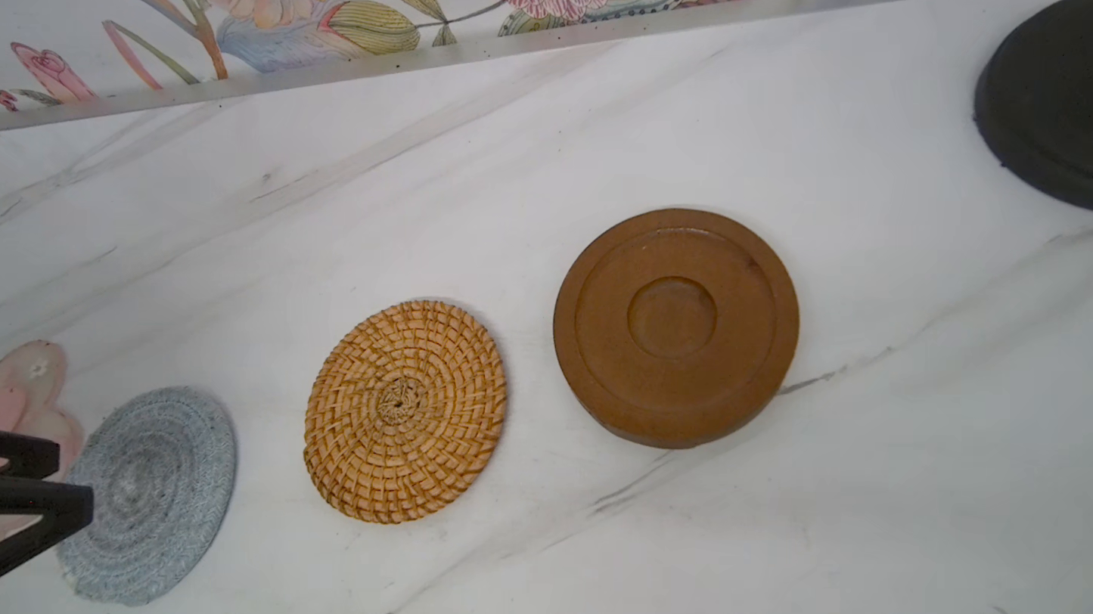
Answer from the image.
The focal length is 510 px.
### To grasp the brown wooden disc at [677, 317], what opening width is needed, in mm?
108 mm.

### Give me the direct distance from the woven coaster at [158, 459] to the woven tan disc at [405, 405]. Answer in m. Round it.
0.14 m.

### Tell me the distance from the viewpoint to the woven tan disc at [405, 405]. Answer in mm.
251 mm.

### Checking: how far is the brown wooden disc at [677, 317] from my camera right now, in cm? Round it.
24 cm.

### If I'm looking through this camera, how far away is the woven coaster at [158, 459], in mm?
270 mm.

